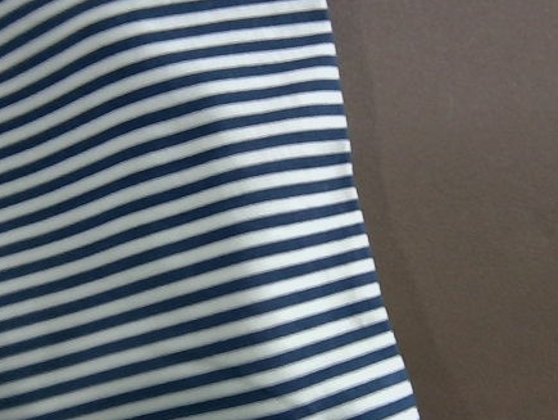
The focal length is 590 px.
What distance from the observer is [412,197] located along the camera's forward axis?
0.155m

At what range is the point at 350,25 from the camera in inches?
6.33

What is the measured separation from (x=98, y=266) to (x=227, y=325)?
0.037 meters

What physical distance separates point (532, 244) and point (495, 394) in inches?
1.58

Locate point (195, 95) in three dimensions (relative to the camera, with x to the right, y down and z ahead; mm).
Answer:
(-20, -28, 149)

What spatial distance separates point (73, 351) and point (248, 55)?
86mm

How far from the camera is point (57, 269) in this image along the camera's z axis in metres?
0.153

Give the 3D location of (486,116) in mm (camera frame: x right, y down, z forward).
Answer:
(55, -25, 155)

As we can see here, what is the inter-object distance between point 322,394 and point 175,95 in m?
0.081

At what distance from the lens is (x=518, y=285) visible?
0.151 m

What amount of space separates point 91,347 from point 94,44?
0.076m

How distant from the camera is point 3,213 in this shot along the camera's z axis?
0.517 feet

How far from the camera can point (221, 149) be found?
14.7 cm

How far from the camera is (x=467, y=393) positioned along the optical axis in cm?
15.0

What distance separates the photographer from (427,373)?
152 millimetres

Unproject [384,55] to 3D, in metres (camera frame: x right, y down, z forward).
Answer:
(0.028, -0.041, 0.159)

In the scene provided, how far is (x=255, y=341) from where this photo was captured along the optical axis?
139 millimetres
